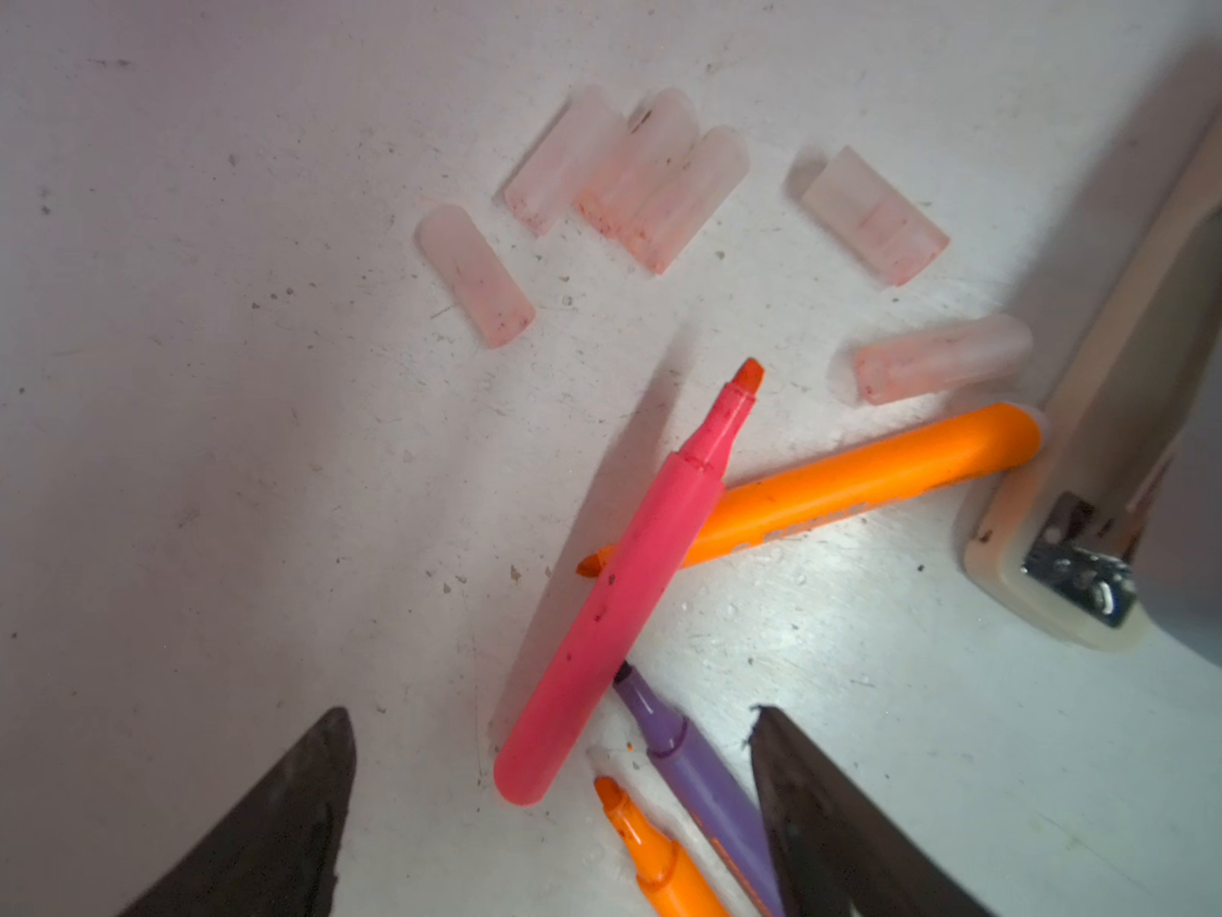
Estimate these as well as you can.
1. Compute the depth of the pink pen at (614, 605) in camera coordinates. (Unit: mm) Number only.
128
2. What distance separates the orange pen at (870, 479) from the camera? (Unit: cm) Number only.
12.9
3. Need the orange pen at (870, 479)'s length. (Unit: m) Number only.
0.090
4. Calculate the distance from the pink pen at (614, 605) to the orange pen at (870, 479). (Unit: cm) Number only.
7.1
